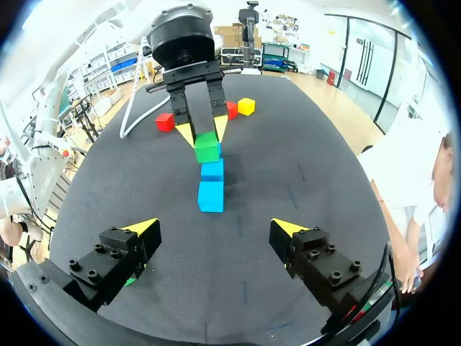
To reach the flat-lying yellow cube at <247, 104> starting at the red cube at <166, 120>, which would be the wrong way to move in the image, right or left?
(a) right
(b) left
(b) left

If objects are stored in an array ordered by image column, with index 0 at the left, which gets index 0: the flat-lying yellow cube at <247, 104> or the red cube at <166, 120>?
(a) the flat-lying yellow cube
(b) the red cube
(b) the red cube

